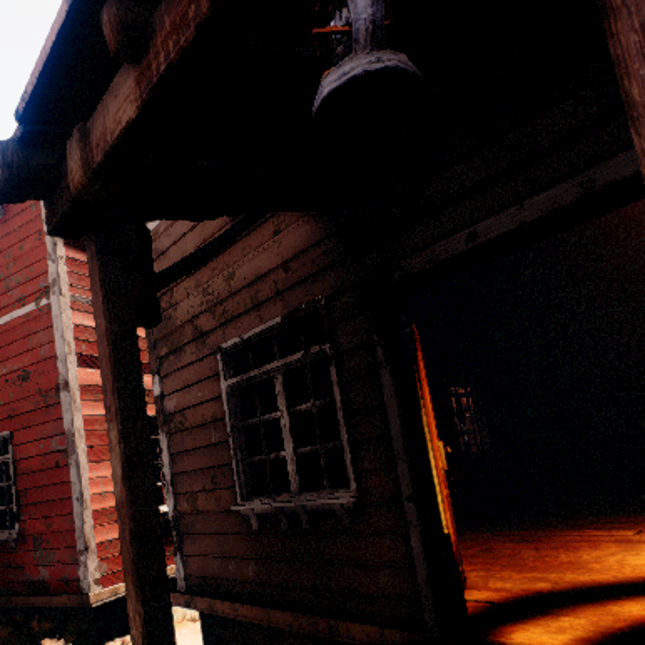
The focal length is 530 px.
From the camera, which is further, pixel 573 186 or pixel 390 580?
pixel 390 580

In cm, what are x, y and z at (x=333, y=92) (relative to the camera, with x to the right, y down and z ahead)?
(1, -45, 117)

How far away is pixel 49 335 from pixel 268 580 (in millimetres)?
4771

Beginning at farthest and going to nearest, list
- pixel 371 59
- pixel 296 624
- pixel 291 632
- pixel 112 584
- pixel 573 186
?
pixel 112 584, pixel 291 632, pixel 296 624, pixel 573 186, pixel 371 59

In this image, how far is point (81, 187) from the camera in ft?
7.03

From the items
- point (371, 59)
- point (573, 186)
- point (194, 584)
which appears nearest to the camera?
point (371, 59)

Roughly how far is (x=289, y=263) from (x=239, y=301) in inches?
27.1

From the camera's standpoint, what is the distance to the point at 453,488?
817cm

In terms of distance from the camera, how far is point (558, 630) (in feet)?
10.3

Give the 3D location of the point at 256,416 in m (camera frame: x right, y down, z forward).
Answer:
(-0.62, 0.87, 4.77)

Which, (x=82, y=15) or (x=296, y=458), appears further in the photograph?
(x=296, y=458)

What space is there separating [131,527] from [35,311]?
19.8ft

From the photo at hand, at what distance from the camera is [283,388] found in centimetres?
436

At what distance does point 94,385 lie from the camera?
23.3 feet

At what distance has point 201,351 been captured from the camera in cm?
516

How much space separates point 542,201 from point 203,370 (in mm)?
3312

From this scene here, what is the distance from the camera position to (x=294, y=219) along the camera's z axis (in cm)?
436

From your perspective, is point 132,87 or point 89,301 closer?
point 132,87

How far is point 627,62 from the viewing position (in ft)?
3.39

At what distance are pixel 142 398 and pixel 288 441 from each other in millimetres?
2009

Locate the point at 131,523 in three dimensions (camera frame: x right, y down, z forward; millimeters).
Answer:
(-867, 908, 2219)

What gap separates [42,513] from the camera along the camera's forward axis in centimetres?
658

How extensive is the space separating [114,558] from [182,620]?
129 centimetres
